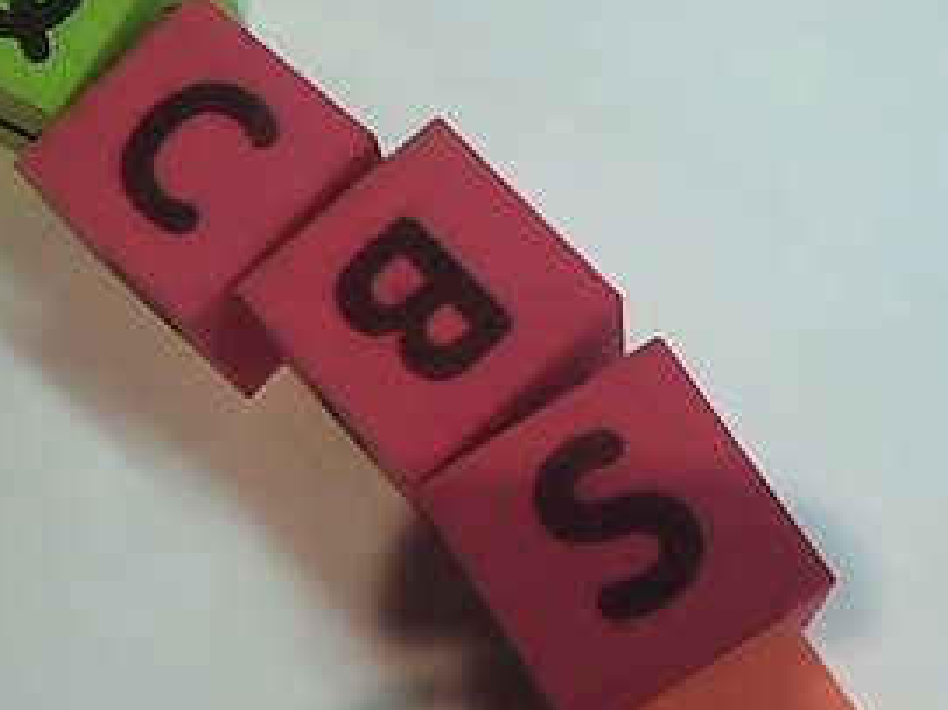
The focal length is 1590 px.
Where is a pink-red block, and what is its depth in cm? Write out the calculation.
Position in the image: (194, 152)
Edges: (130, 281), (314, 89)
Apparent size = √((314 − 130)² + (281 − 89)²) = 266 px
True size ≈ 5.1 cm
Depth = focal length × true size / apparent size = 1590 × 5.1 / 266 = 30.5 cm
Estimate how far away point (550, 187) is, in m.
0.345
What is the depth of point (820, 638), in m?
0.303
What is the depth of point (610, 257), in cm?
33.7
